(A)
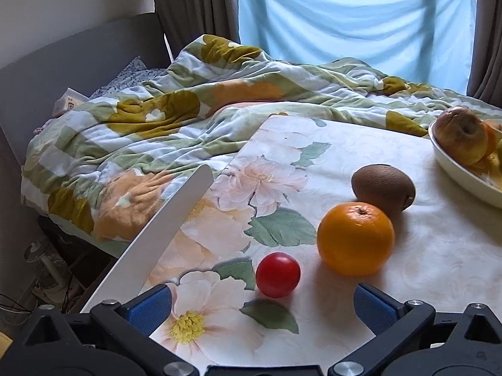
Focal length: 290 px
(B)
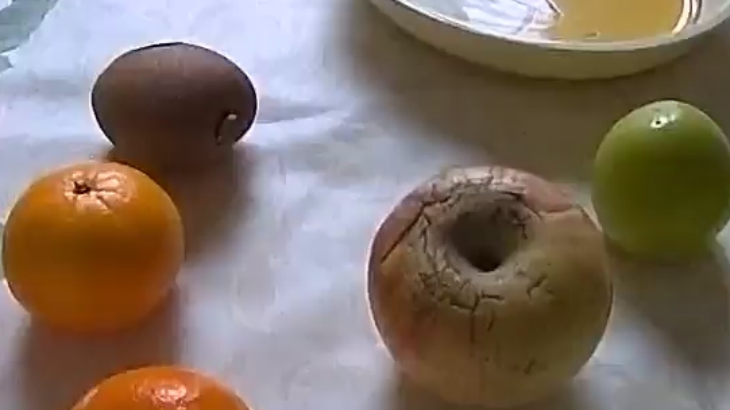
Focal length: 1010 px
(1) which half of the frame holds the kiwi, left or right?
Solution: Left
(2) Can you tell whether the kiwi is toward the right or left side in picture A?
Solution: Right
